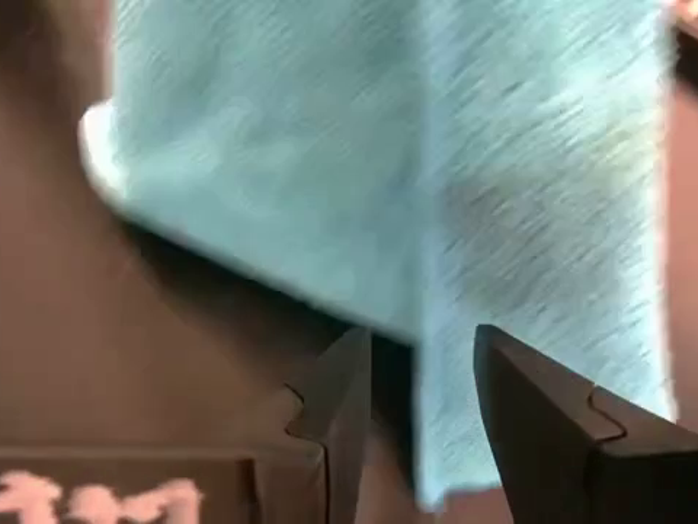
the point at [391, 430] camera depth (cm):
15
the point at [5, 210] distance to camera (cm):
18
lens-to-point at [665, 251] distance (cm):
21
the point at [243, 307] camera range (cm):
17
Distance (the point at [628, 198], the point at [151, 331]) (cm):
15
